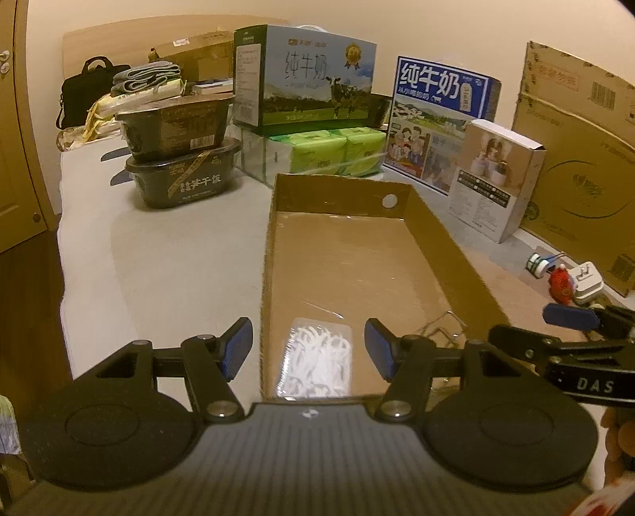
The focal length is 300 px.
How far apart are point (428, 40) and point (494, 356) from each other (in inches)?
55.06

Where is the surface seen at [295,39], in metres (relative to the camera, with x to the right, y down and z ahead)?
(-0.024, -0.352, 0.399)

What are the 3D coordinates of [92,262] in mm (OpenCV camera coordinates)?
(-293, 15, 320)

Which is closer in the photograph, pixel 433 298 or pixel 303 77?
pixel 433 298

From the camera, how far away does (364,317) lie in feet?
0.962

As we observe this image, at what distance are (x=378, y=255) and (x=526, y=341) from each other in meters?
0.258

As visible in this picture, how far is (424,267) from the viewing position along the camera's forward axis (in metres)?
0.367

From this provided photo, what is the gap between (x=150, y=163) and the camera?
393 millimetres

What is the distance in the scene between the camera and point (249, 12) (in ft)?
4.120

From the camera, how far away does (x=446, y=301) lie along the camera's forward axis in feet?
1.037

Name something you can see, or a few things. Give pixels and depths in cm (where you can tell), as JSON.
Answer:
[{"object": "shallow cardboard tray", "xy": [445, 242], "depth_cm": 33.7}, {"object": "white plug", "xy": [587, 280]}, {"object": "white box", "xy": [492, 179], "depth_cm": 41.8}]

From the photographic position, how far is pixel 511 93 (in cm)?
82.9

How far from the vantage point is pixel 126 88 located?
750 millimetres

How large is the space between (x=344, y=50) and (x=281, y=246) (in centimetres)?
40.0

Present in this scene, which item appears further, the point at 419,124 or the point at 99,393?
the point at 419,124

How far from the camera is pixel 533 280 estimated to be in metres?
0.366

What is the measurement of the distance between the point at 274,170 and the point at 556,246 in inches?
23.06

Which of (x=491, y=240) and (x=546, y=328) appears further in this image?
(x=491, y=240)
